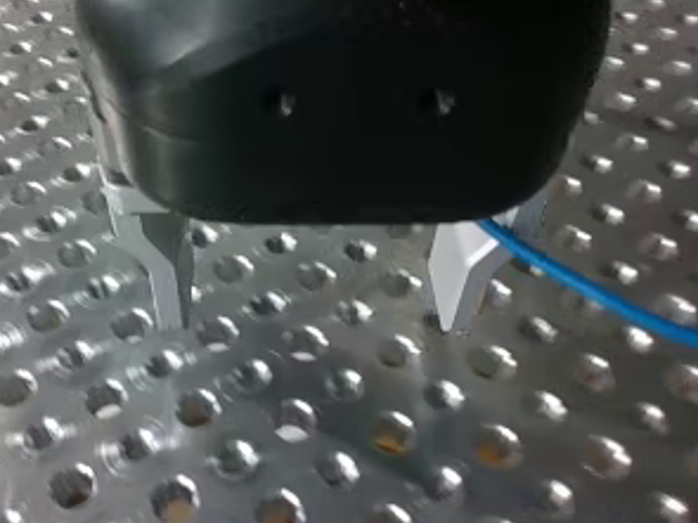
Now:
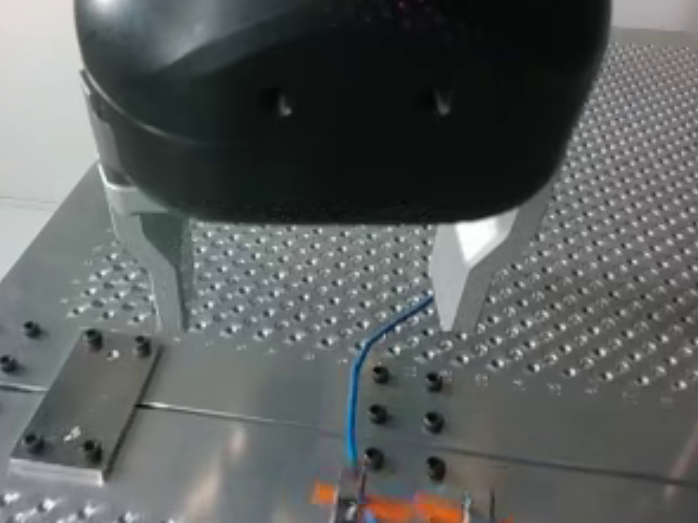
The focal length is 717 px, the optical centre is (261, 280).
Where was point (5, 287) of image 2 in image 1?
out of view
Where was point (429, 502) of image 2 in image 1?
out of view
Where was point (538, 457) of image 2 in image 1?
out of view
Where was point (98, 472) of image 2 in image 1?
out of view
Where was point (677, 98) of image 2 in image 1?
out of view
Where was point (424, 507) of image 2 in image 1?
out of view
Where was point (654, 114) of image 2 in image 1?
out of view
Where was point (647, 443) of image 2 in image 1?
out of view
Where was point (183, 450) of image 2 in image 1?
out of view
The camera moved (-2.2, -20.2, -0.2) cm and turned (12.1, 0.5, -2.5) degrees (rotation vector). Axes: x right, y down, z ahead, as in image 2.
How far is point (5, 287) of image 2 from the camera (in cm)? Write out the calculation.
Match in image 1: out of view, so can't triangulate
Estimated depth: about 47.7 cm
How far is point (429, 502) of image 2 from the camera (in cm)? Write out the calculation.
Match in image 1: out of view, so can't triangulate
Estimated depth: about 34.5 cm
